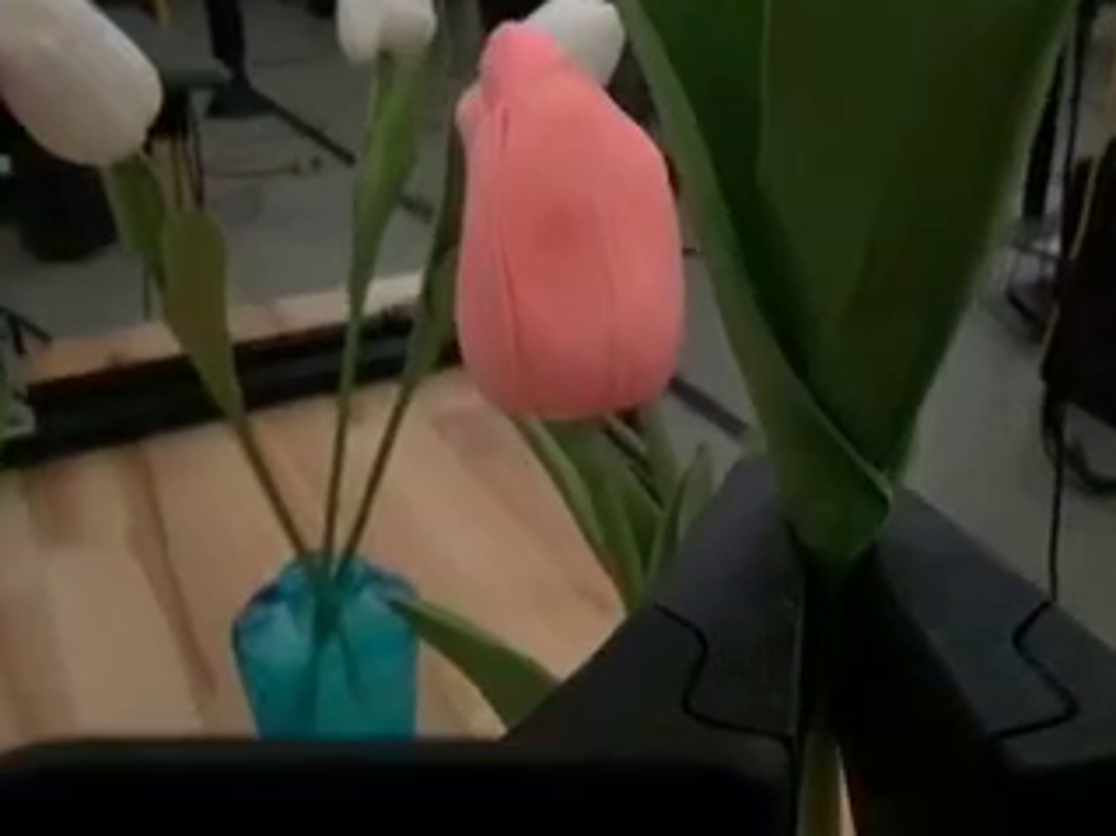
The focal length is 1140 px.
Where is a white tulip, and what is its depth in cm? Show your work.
Pixel: (78, 78)
Edge pixels: (14, 114), (106, 23)
Span in the image = √((106 − 14)² + (114 − 23)²) = 129 px
Actual span ≈ 3.0 cm
Depth = focal length × actual span ÷ span in the image = 1140 × 3.0 ÷ 129 = 26.5 cm
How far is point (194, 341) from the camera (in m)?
0.31
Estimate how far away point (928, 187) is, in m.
0.08
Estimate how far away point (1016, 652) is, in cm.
6.8
